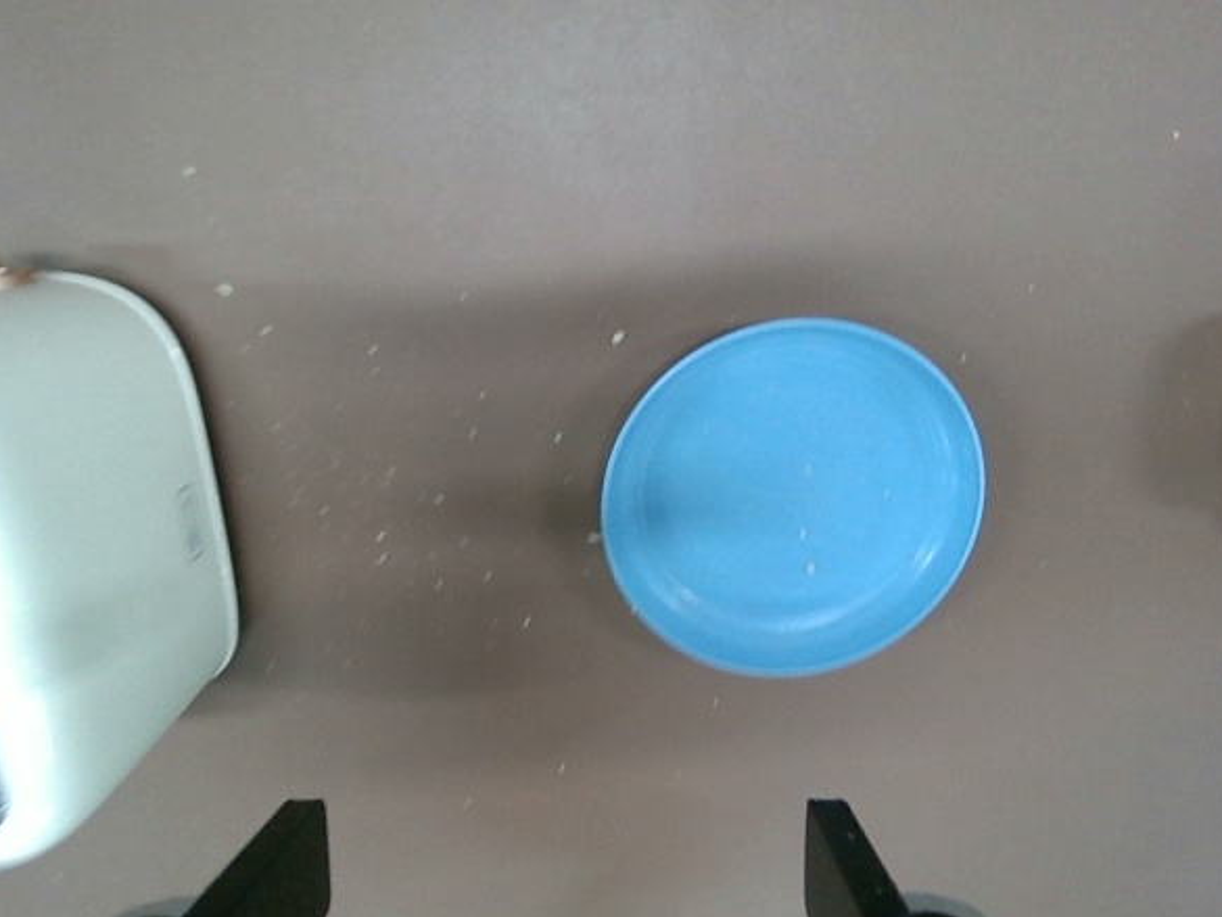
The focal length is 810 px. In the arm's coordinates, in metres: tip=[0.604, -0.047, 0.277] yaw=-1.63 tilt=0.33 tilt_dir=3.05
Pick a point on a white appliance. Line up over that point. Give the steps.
White appliance: at (63, 562)
Where the gripper would land: (603, 411)
Error right in the image ≈ -0.204 m
Error up in the image ≈ -0.015 m
Image right, in the arm's axes = (cos(yaw), sin(yaw)) = (cos(-1.63), sin(-1.63)) = (-0.059, -0.998)
Image up, in the arm's axes = (-sin(yaw), cos(yaw)) = (0.998, -0.059)
Move = error right × image right + error up × image up = -0.204 × (-0.059, -0.998) + (-0.015) × (0.998, -0.059) = (-0.003, 0.204) m
Goal = tip + move = (0.604, -0.047) + (-0.003, 0.204) = (0.601, 0.157) m
Distance to move = √((-0.003)² + 0.204²) = 0.204 m
Lined up to begin with (within 0.02 m)? 0.204 ≥ 0.02, so no
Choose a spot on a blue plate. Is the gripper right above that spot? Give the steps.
Blue plate: at (794, 491)
Where the gripper would land: (603, 411)
Error right in the image ≈ 0.102 m
Error up in the image ≈ -0.046 m
Image right, in the arm's axes = (cos(yaw), sin(yaw)) = (cos(-1.63), sin(-1.63)) = (-0.059, -0.998)
Image up, in the arm's axes = (-sin(yaw), cos(yaw)) = (0.998, -0.059)
Move = error right × image right + error up × image up = 0.102 × (-0.059, -0.998) + (-0.046) × (0.998, -0.059) = (-0.052, -0.099) m
Goal = tip + move = (0.604, -0.047) + (-0.052, -0.099) = (0.552, -0.146) m
Distance to move = √((-0.052)² + (-0.099)²) = 0.112 m
Lined up (within 0.02 m)? 0.112 ≥ 0.02, so no
